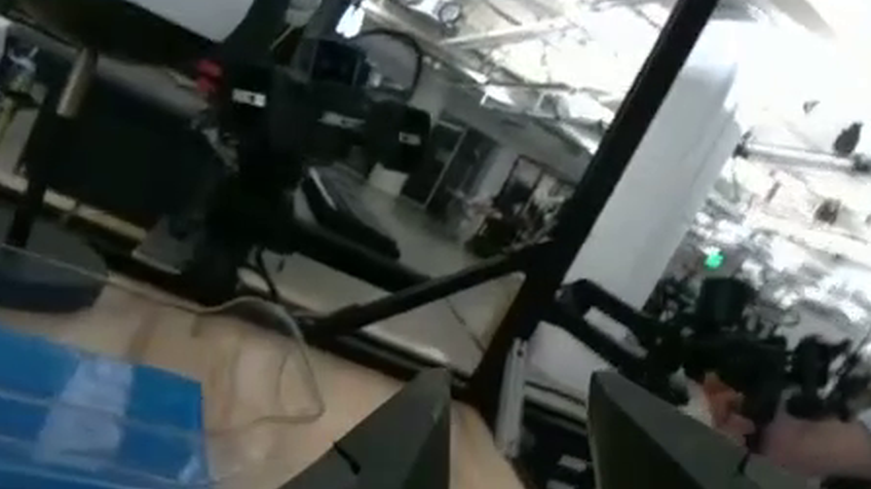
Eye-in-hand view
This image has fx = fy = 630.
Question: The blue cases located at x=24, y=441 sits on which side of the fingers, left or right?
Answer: left

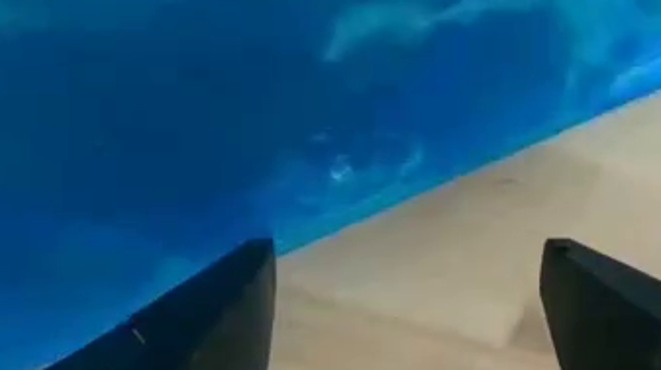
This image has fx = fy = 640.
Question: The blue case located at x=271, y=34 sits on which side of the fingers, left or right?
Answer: left

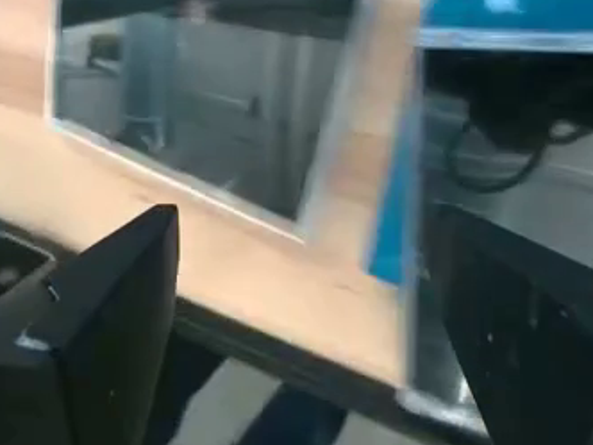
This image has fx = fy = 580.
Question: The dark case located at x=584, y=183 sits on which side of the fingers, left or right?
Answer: right

